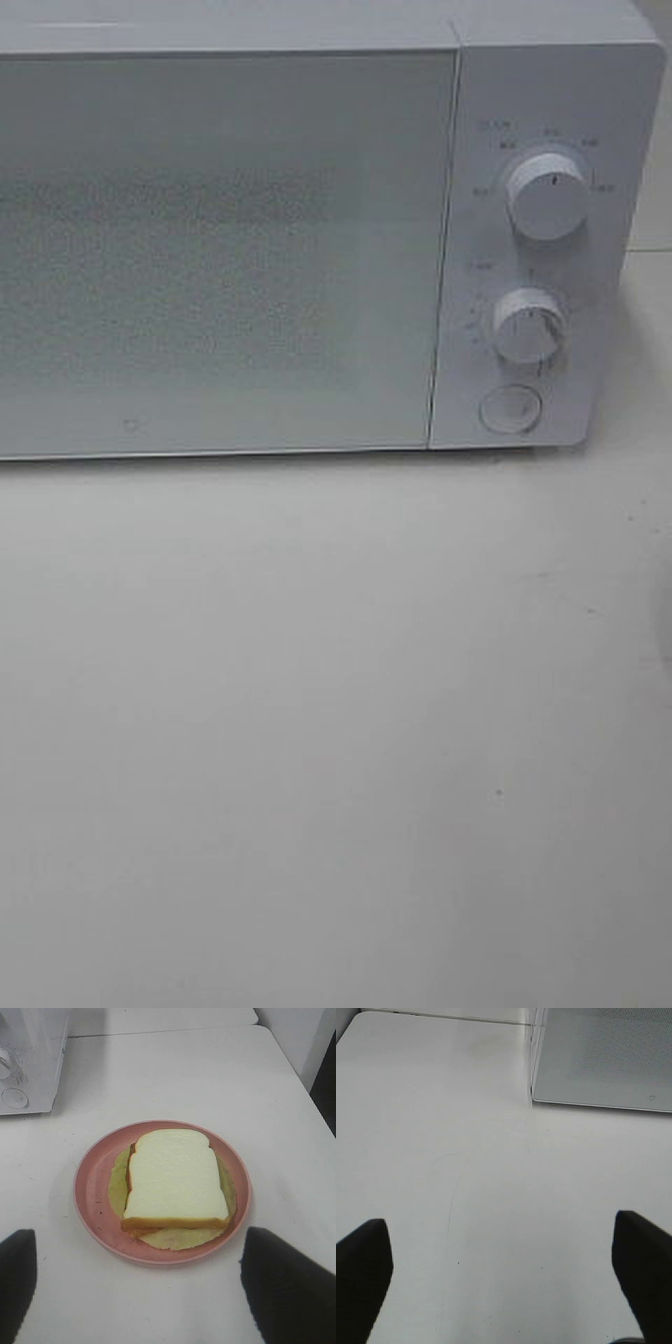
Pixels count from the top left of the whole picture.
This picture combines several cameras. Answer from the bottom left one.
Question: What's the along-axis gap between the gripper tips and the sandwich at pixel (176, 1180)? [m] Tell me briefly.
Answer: 0.255 m.

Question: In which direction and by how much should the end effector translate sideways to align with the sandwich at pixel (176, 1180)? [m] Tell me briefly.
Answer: 0.046 m right.

